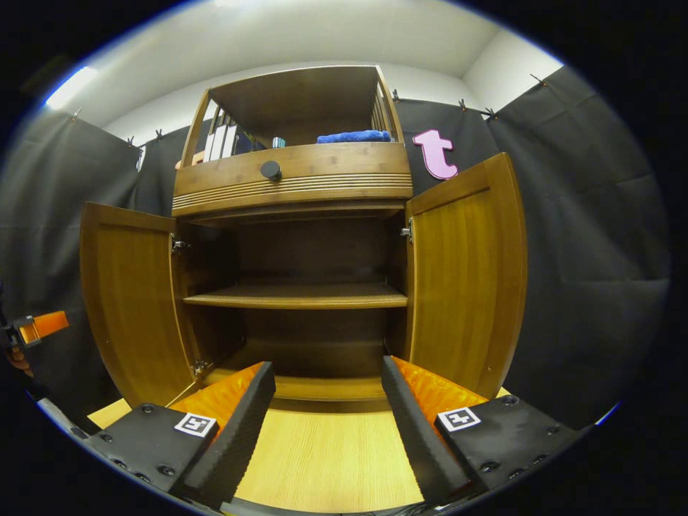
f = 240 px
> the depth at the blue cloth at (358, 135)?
482 mm
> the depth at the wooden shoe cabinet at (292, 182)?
441 mm
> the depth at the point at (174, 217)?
436 mm
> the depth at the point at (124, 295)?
274 mm
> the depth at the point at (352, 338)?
819 mm
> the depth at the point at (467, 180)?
231 mm
